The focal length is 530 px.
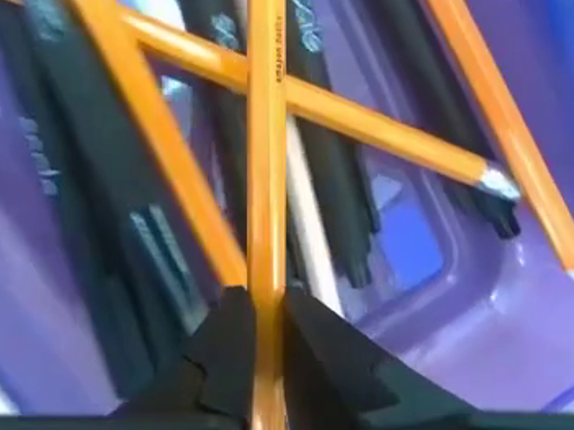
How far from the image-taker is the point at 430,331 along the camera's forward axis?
0.523 ft

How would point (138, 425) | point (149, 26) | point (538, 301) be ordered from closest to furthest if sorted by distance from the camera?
1. point (138, 425)
2. point (149, 26)
3. point (538, 301)

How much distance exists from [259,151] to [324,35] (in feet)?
0.15

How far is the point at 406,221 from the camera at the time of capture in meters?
0.15

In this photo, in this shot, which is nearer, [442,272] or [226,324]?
[226,324]

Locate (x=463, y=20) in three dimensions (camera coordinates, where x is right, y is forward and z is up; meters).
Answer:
(0.041, 0.132, 0.046)

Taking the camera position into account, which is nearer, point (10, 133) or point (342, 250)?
point (10, 133)

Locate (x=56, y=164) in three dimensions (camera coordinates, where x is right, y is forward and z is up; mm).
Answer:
(-50, 109, 11)

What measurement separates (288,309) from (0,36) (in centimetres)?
8.3

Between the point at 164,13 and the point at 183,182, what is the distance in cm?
4.0

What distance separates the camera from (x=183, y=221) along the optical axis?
11.8cm

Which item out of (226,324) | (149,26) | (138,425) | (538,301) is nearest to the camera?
(138,425)

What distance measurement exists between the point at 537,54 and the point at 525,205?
0.04m

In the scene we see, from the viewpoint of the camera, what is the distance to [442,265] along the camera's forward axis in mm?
162

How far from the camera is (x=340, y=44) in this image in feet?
0.45

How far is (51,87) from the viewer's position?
0.10 meters

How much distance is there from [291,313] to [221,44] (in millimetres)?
61

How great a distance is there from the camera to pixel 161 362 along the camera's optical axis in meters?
0.13

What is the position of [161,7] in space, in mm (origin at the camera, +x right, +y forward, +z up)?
(-29, 118, 47)

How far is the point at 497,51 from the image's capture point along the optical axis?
0.14m

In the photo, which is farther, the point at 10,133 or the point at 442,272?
the point at 442,272

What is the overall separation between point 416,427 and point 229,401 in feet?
0.07

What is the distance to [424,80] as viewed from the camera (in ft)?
0.46
